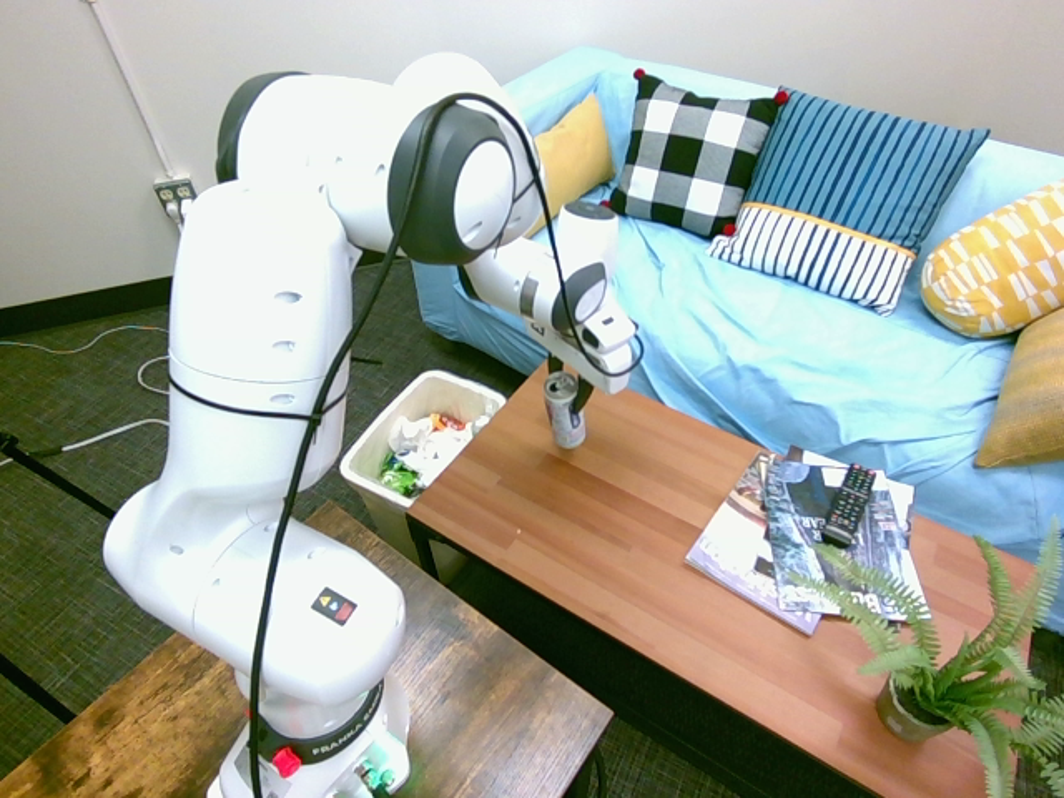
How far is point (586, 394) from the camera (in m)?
1.040
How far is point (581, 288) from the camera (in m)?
0.796
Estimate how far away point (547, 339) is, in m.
1.021
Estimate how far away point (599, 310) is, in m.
0.916
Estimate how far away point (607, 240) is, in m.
0.843
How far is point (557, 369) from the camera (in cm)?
105.0
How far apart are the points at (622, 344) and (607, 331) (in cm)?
3.7
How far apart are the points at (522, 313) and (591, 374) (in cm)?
18.3
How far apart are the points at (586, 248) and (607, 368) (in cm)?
18.2
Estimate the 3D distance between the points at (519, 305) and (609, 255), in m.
0.141
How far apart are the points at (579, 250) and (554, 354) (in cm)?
25.4
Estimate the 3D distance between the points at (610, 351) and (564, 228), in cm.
18.7
